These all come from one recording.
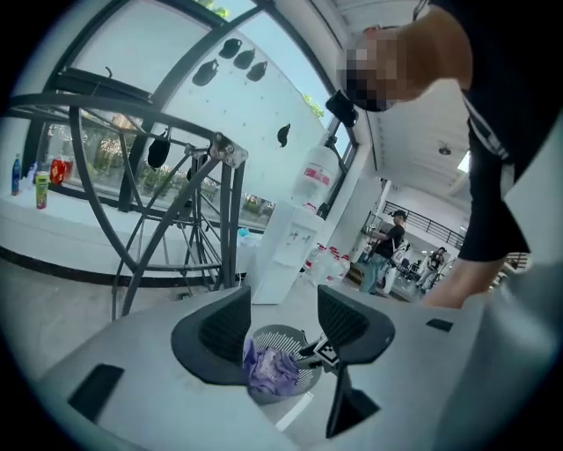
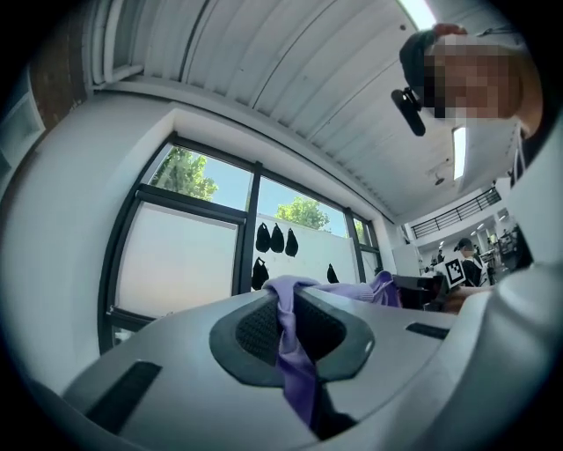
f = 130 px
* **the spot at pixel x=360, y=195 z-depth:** 6.8 ft
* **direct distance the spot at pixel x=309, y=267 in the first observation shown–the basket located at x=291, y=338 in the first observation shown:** 4.2 ft
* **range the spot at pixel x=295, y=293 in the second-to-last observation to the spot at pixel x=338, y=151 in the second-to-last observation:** 7.4 ft
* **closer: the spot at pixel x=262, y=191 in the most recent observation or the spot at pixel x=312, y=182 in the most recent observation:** the spot at pixel x=262, y=191 in the most recent observation
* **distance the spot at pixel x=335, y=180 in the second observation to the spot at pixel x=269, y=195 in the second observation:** 3.1 ft
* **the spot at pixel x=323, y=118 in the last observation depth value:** 3.9 ft
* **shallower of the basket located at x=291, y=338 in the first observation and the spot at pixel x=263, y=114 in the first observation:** the basket located at x=291, y=338 in the first observation
